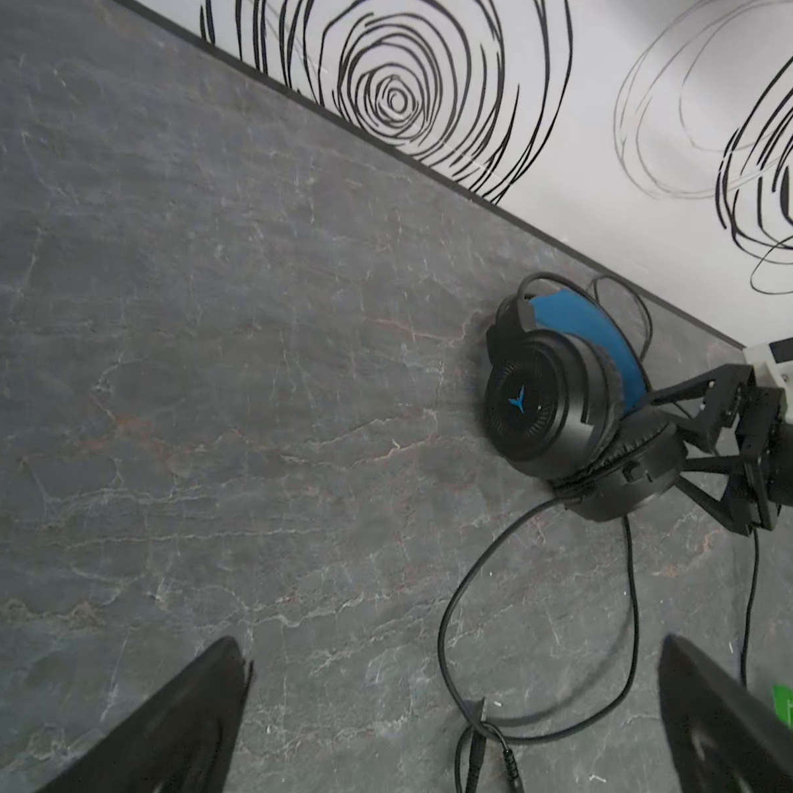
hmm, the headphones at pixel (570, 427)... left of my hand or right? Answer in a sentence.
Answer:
With the gripper as reference, the headphones at pixel (570, 427) sit to the right.
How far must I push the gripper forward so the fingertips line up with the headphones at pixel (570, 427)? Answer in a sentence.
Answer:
For the fingertips to be even with the headphones at pixel (570, 427), the arm must advance 19.0 centimeters.
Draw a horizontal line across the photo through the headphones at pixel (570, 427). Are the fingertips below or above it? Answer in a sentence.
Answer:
In the photo, the fingertips are below the headphones at pixel (570, 427).
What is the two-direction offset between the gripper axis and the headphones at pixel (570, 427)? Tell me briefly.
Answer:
Move the gripper 8.0 centimeters right and 5.5 centimeters down.
